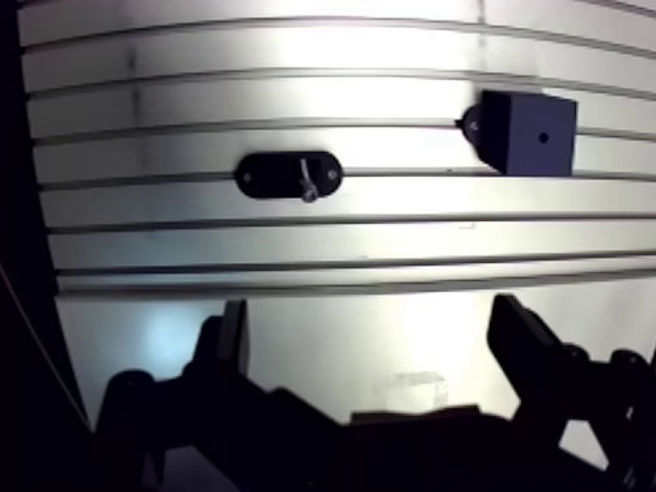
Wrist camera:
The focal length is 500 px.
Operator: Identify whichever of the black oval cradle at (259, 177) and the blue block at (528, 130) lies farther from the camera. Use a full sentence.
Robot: In this photo, of the black oval cradle at (259, 177) and the blue block at (528, 130), the more distant one is the black oval cradle.
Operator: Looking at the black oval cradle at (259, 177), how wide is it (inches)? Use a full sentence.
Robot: A gripper closing on the black oval cradle at (259, 177) needs an opening of about 1.8 in.
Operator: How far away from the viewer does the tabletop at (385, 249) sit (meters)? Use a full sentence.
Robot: Along the camera's viewing axis, the tabletop at (385, 249) is 0.525 m out.
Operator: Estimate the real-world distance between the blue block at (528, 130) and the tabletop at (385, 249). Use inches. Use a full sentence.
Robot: The actual distance between the blue block at (528, 130) and the tabletop at (385, 249) is close to 7.7 in.
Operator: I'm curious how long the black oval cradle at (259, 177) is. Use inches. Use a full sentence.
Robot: Taking its longest dimension, the black oval cradle at (259, 177) measures about 4.3 in.
